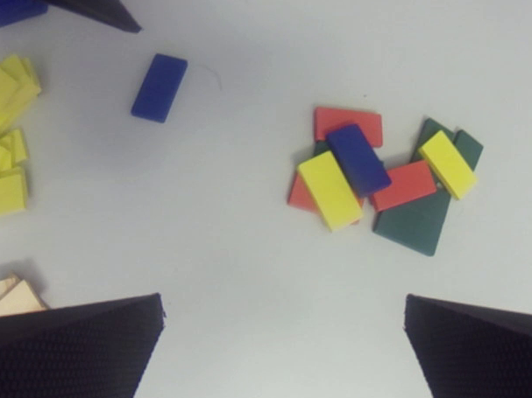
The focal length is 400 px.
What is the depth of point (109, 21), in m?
0.132
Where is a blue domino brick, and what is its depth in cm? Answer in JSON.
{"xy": [166, 70], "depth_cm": 22.5}
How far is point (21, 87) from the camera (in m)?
0.189
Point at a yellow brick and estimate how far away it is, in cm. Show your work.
Pixel: (322, 175)
Endpoints: (313, 158), (347, 224)
Span in pixels = √((347 − 313)² + (224 − 158)²) = 74 px
Real span ≈ 4.1 cm
Distance from the camera = focal length × real span ÷ span in pixels = 400 × 4.1 ÷ 74 = 22.2 cm
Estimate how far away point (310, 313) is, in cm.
22.1
